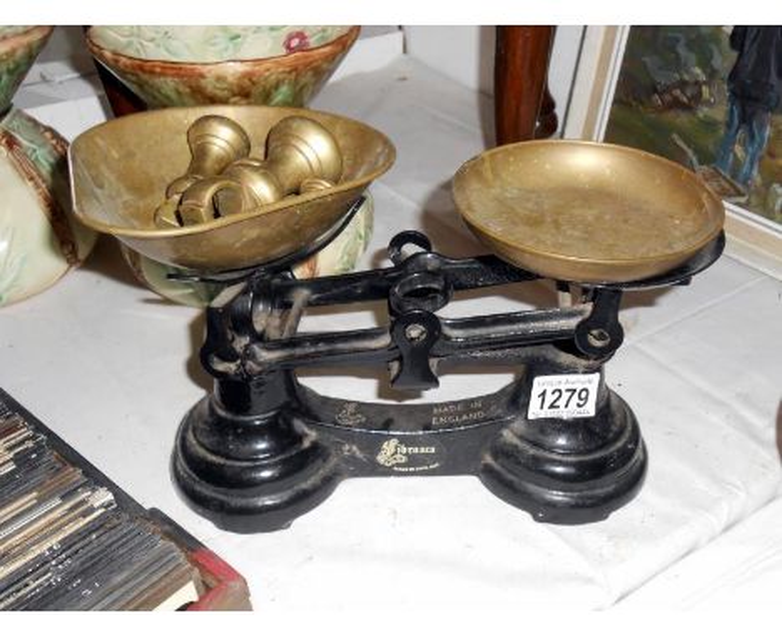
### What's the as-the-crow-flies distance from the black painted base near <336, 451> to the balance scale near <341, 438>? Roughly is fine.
0.01 m

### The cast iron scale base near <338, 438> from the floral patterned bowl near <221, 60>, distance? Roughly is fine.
0.23 m

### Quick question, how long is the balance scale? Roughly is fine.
0.34 m

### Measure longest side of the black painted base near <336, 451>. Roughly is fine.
0.26 m

